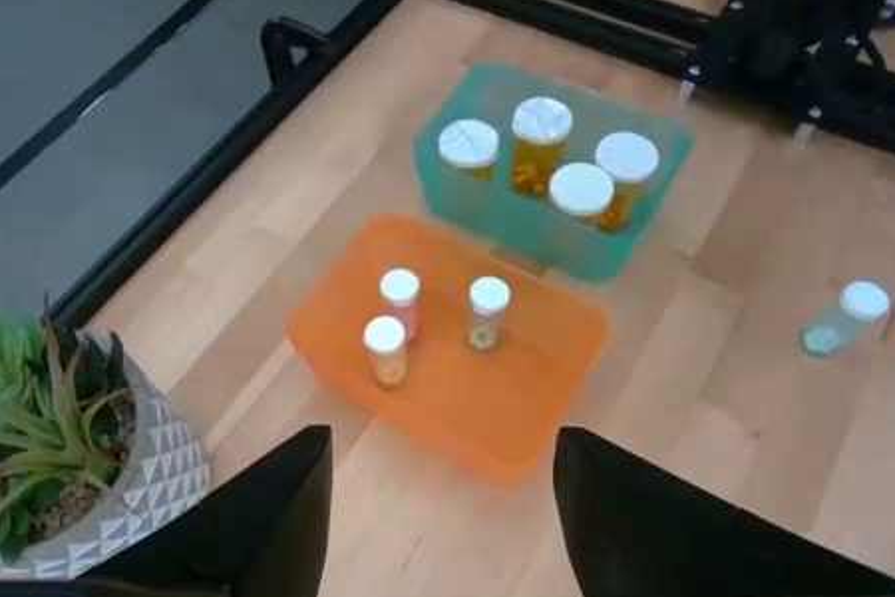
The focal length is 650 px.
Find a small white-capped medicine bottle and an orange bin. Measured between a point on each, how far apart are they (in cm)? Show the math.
Small white-capped medicine bottle: pixel (848, 319), depth ~ 42.4 cm
Orange bin: pixel (478, 404), depth ~ 46.5 cm
Gap across the image ~ 24.8 cm
Depth gap = 46.5 - 42.4 = 4.1 cm
Distance = sqrt(gap across the image**2 + depth gap**2) = sqrt(24.8**2 + 4.1**2) = 25.1 cm
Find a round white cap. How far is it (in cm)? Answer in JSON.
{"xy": [627, 156], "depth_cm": 47.9}
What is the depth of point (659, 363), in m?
0.473
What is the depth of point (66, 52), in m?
2.014
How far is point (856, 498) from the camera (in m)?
0.418
